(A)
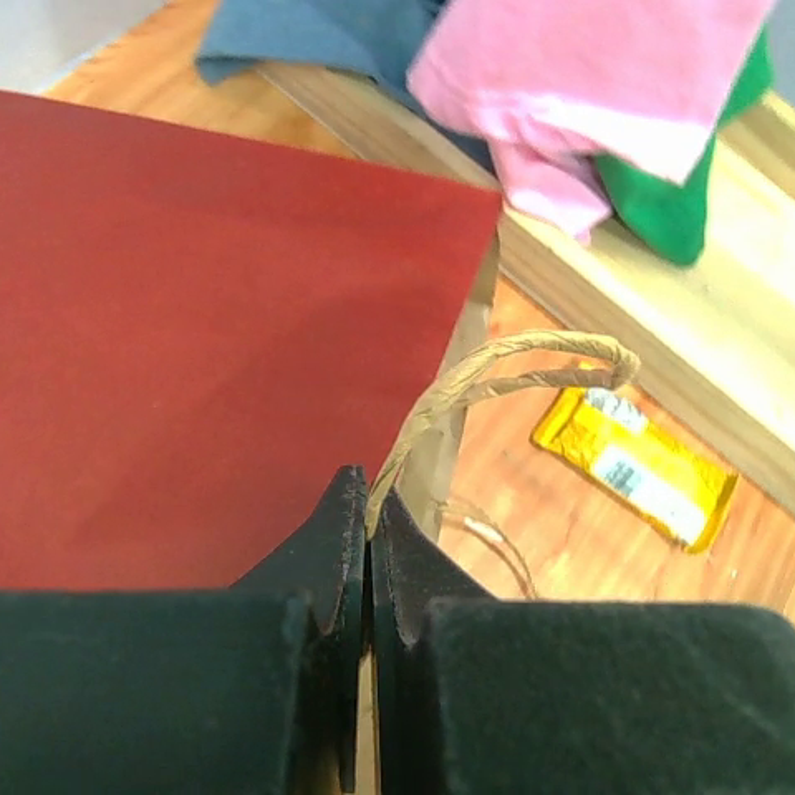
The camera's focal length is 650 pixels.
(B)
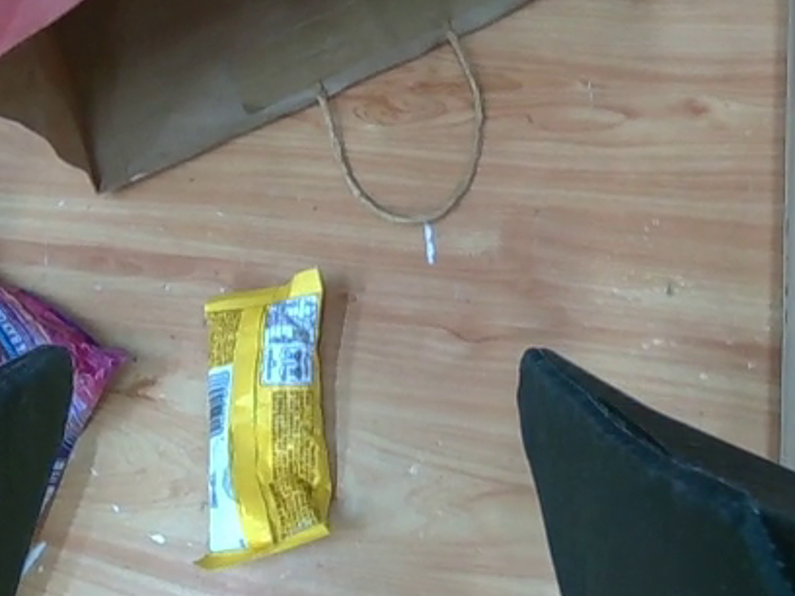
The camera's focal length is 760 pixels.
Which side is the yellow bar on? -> left
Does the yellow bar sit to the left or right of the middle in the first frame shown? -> right
